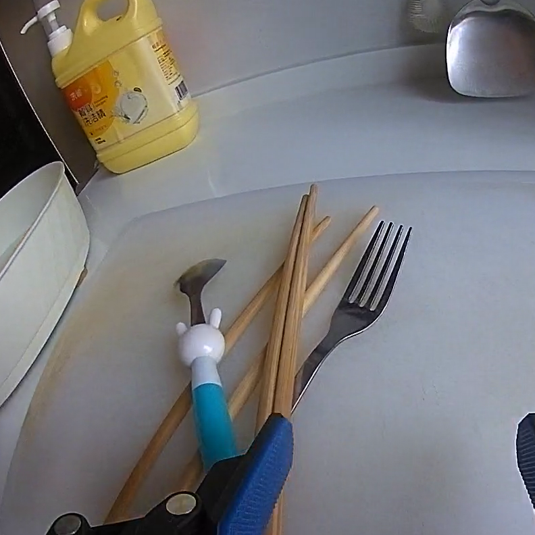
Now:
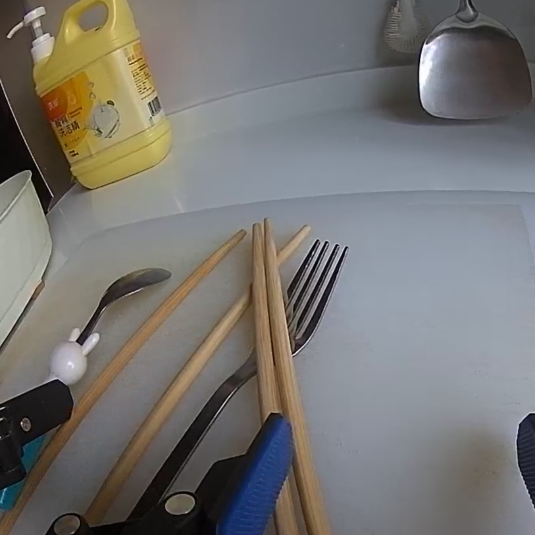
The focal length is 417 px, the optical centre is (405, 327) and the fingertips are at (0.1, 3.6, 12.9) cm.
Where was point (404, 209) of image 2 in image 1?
[451, 188]
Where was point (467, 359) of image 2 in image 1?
[521, 323]
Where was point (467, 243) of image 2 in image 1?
[511, 220]
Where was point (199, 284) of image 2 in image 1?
[263, 266]
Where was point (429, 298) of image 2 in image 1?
[484, 270]
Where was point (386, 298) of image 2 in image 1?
[445, 272]
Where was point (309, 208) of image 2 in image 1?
[355, 188]
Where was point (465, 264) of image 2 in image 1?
[512, 239]
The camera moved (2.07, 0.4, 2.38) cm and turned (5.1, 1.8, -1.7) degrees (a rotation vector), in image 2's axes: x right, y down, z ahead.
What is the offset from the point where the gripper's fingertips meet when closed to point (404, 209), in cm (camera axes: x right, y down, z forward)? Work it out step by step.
In image 1: (451, 188)
Lens distortion: small
With the camera's turn undone = (451, 188) rotated by (-5.1, -1.8, 1.7) degrees = (440, 230)
Shift in x = 440 - 404 = 36 px
Pixels from centre = 440 - 405 = 35 px
Depth = (focal length × move right - pixels from centre × move ahead) / shift = (417 × 2.07 - 35 × 2.38) / 36 = (863.19 - 83.3) / 36 = 779.89 / 36 = 21.7 cm
Right of the camera ≈ 0.0 cm
Down from the camera ≈ -6.3 cm
From the fingertips = (right, down, depth) - fingertips = (0.0, -6.3, 21.7) - (0.1, 3.6, 12.9) = (-0.1, -9.9, 8.8) cm
Is that point where the fingertips would close? no
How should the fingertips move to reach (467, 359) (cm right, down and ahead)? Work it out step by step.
In image 1: (521, 323)
Lens distortion: small
With the camera's turn undone = (521, 323) rotated by (-5.1, -1.8, 1.7) degrees = (507, 363)
Shift in x = 507 - 467 = 40 px
Pixels from centre = 507 - 405 = 102 px
Depth = (focal length × move right - pixels from centre × move ahead) / shift = (417 × 2.07 - 102 × 2.38) / 40 = (863.19 - 242.76) / 40 = 620.43 / 40 = 15.5 cm
Right of the camera = (x - centre x) × depth / focal length = (467 - 405) × 15.5 / 417 = 2.3 cm
Down from the camera = (y - centre y) × depth / focal length = (359 - 327) × 15.5 / 417 = 1.2 cm
From the fingertips = (right, down, depth) - fingertips = (2.3, 1.2, 15.5) - (0.1, 3.6, 12.9) = (2.2, -2.4, 2.6) cm
Is that point where the fingertips would close? no
